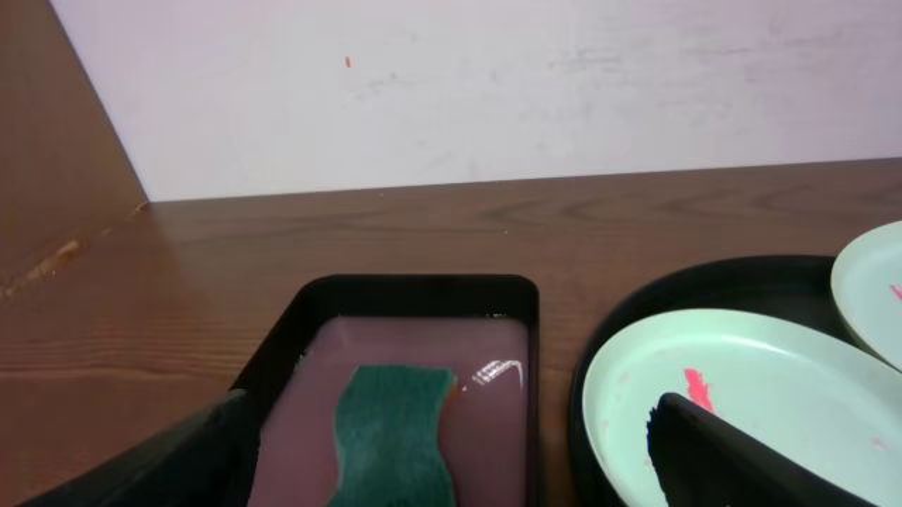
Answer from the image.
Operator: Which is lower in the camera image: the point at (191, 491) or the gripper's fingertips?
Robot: the point at (191, 491)
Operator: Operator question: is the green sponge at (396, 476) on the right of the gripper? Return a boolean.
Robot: false
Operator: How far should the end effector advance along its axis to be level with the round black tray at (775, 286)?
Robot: 241 mm
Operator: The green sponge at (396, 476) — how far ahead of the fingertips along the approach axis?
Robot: 88 mm
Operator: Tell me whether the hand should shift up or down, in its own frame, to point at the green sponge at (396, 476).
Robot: down
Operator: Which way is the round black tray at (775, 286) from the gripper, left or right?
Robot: right
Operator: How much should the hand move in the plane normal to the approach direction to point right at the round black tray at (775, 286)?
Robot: right by 254 mm, then down by 109 mm
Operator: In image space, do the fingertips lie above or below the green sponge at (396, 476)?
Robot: above
